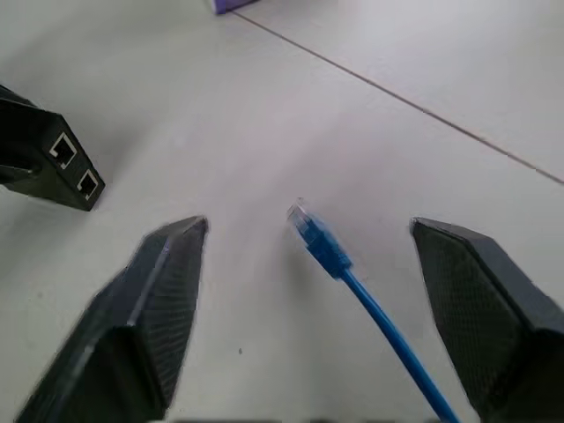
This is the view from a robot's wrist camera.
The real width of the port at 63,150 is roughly 1.0 cm.
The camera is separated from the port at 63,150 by 15.5 cm.
